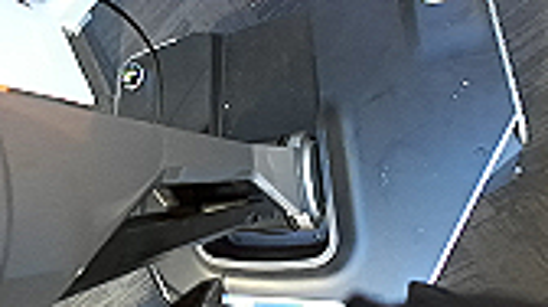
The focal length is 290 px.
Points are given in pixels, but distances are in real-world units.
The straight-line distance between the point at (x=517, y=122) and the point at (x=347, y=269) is 10.8 inches.
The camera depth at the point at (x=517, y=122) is 13.5 inches.
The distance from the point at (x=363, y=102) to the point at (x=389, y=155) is 3.3 inches.
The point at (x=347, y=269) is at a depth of 14.5 inches.
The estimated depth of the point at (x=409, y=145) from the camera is 14.7 inches.
